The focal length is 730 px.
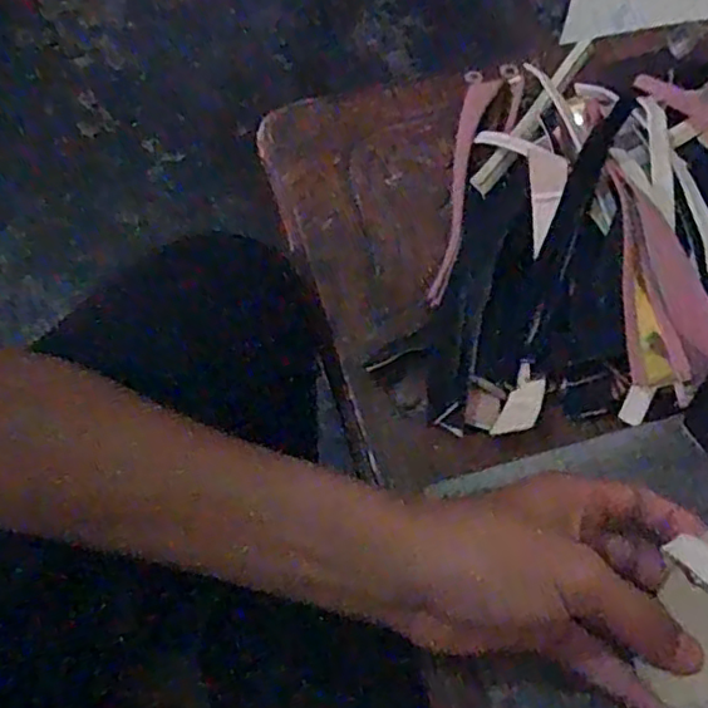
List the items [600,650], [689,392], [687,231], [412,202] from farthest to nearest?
[412,202], [687,231], [689,392], [600,650]

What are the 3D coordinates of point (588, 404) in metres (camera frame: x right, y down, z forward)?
(0.131, 0.028, 0.408)

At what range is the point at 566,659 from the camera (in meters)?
0.31

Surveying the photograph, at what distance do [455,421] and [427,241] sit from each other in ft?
0.42

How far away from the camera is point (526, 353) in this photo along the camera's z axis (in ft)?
1.36

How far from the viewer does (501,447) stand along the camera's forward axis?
1.321 ft

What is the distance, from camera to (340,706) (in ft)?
1.19

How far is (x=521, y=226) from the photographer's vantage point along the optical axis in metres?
0.44

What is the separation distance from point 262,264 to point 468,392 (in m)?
0.15

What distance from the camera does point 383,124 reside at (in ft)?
1.70

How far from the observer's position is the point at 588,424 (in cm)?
40.6

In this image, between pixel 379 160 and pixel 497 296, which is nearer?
pixel 497 296

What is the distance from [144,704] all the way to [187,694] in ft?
0.07

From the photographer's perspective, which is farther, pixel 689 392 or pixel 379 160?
pixel 379 160

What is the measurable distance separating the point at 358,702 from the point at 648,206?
316 mm

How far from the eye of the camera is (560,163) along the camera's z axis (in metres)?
0.43

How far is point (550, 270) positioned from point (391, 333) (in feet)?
0.33

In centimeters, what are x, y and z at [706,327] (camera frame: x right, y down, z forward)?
(19.0, -1.5, 39.5)

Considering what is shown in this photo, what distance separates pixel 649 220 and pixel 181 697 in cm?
36.1

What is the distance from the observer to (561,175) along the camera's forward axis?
1.416ft

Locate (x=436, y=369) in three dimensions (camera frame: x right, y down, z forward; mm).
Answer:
(48, 9, 425)

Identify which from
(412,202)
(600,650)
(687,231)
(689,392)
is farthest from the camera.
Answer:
(412,202)

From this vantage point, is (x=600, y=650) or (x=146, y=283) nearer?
(x=600, y=650)
